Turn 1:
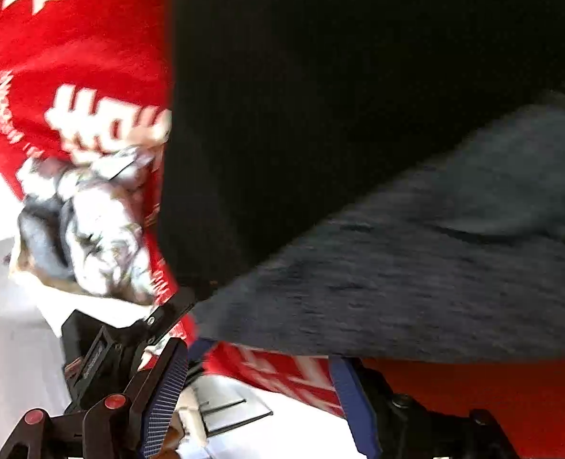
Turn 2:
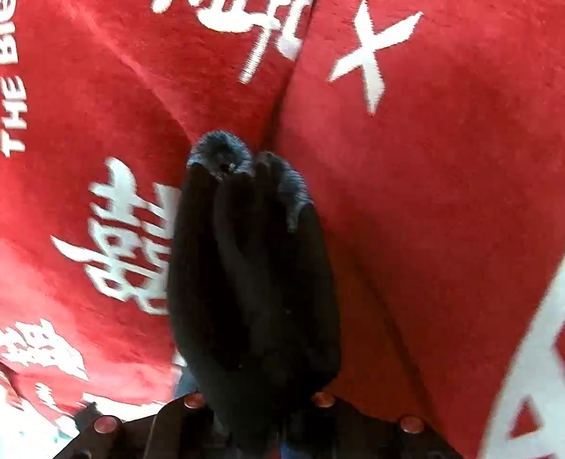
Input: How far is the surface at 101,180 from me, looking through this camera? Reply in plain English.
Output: The surface at 101,180 sits 23.8 centimetres from the camera.
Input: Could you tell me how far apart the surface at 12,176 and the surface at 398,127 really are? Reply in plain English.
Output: The straight-line distance between the surface at 12,176 and the surface at 398,127 is 37.0 centimetres.
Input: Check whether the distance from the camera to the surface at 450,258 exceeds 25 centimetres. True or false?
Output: false
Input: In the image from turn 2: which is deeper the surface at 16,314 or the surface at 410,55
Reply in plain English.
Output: Of the pair the surface at 16,314 and the surface at 410,55, the one farther out is the surface at 16,314.
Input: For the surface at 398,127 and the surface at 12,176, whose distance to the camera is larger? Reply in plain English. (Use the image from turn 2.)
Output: Between the surface at 12,176 and the surface at 398,127, the one that lies farther from the camera is the surface at 12,176.
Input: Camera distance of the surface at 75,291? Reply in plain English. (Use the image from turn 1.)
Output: The z-distance from the camera to the surface at 75,291 is 56.8 centimetres.
